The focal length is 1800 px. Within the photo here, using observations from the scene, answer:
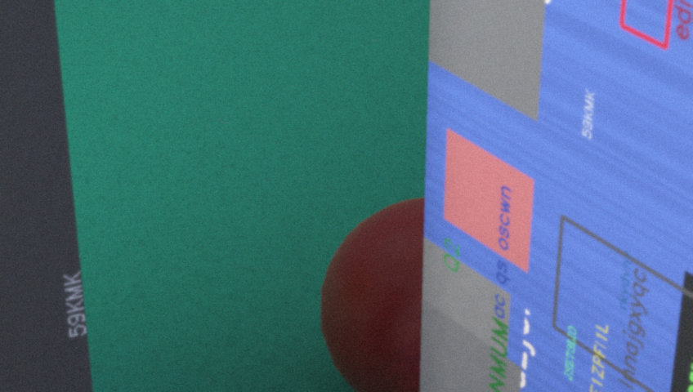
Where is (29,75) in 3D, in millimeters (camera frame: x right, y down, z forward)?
(-55, -21, 311)

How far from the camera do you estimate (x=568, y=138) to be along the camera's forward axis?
0.334m

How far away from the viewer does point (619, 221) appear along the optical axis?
1.085ft

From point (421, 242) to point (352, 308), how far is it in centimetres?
2.4

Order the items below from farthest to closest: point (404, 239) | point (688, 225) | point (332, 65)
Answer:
point (332, 65) > point (404, 239) > point (688, 225)

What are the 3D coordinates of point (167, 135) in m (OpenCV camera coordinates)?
(-0.059, -0.020, 0.598)

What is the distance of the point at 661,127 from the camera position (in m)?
0.313

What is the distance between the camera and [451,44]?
13.86 inches

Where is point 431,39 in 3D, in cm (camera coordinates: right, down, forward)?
(1.7, -3.1, 35.7)

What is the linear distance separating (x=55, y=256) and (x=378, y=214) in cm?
14.6

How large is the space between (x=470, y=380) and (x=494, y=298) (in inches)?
1.02

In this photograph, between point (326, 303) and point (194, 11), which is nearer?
point (326, 303)

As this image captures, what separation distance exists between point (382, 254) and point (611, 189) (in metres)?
0.127

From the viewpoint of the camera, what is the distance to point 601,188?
33.1 cm

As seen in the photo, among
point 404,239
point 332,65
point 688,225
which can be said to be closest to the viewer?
point 688,225

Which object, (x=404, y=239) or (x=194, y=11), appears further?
(x=194, y=11)

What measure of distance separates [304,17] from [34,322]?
1.136ft

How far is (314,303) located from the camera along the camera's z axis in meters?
0.519

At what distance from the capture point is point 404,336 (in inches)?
17.38

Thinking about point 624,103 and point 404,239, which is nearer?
point 624,103

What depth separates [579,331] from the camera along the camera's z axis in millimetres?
351

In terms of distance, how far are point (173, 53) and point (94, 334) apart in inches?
6.56

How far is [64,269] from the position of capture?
1.098 feet
